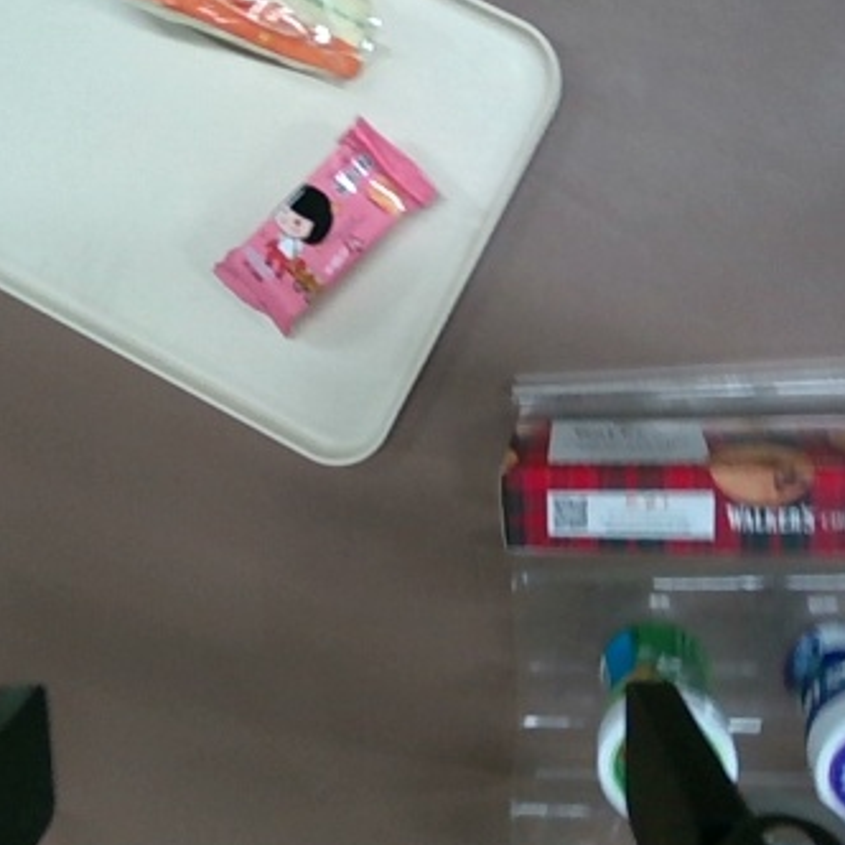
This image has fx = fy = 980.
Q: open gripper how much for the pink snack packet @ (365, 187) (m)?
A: around 0.05 m
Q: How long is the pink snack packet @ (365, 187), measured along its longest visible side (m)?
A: around 0.11 m
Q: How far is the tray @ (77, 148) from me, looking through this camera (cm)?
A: around 57 cm
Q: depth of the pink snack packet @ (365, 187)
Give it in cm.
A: around 51 cm
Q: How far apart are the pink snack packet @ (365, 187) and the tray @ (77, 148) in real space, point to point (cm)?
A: around 19 cm
